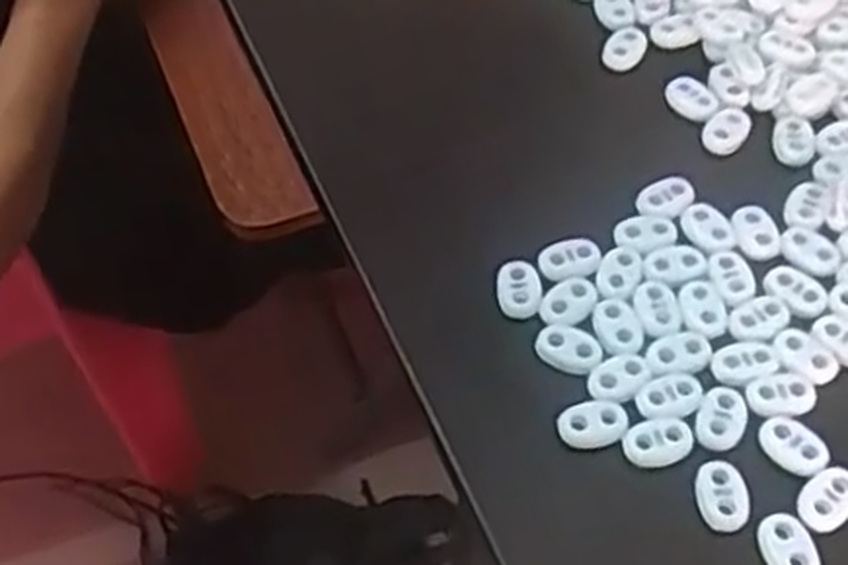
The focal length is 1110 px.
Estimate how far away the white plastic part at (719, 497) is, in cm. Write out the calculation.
Endpoints: (722, 460), (722, 534)
Real size ~ 2.3 cm
Apparent size = 534 - 460 = 74 px
Distance from the camera = focal length * real size / apparent size = 1110 * 2.3 / 74 = 34.5 cm
